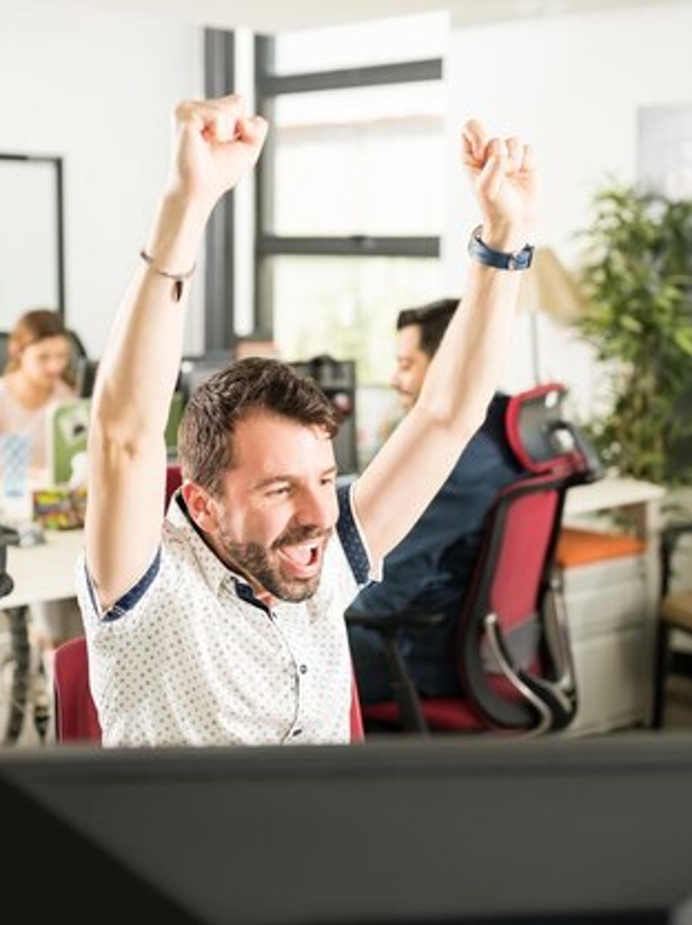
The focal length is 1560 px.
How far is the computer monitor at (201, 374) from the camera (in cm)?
504.3
